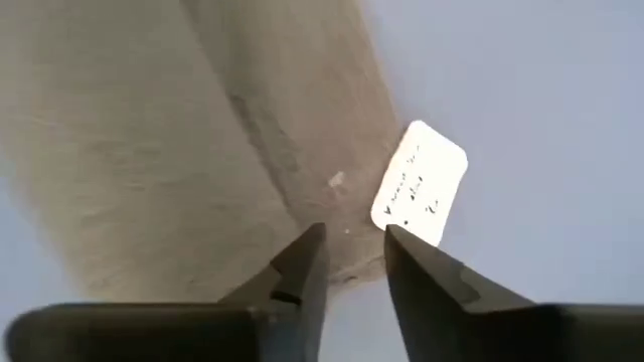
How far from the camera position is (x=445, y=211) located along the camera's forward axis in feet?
0.505

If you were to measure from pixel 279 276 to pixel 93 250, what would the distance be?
0.117m

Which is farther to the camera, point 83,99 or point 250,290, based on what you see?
point 83,99

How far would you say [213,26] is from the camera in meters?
0.139

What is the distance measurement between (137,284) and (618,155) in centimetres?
24.2

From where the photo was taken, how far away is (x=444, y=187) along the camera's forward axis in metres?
0.153

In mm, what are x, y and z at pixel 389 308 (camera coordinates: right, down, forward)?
(32, 61, 156)

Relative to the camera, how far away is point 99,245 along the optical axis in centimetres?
14.1

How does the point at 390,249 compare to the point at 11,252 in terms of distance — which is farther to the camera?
the point at 11,252

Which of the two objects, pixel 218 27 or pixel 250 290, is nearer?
pixel 250 290

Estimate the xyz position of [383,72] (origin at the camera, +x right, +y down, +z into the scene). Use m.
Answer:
(0.028, -0.050, 0.148)

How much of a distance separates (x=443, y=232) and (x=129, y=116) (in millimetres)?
151

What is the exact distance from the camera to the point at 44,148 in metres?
0.135

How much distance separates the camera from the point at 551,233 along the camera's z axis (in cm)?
16.4

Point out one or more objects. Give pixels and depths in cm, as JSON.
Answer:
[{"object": "tag", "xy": [420, 183], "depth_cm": 15.1}]

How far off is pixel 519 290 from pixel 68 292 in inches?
8.36

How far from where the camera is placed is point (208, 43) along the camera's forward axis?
13.9cm

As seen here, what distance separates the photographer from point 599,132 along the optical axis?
163 millimetres
